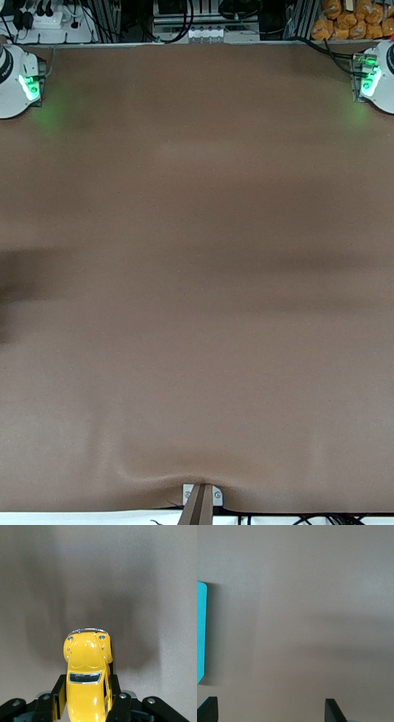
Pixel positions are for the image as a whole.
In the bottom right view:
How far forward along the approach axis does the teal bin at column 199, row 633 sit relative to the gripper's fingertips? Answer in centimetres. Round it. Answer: about 36 cm
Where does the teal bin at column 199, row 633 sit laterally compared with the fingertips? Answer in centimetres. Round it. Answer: left: 23 cm
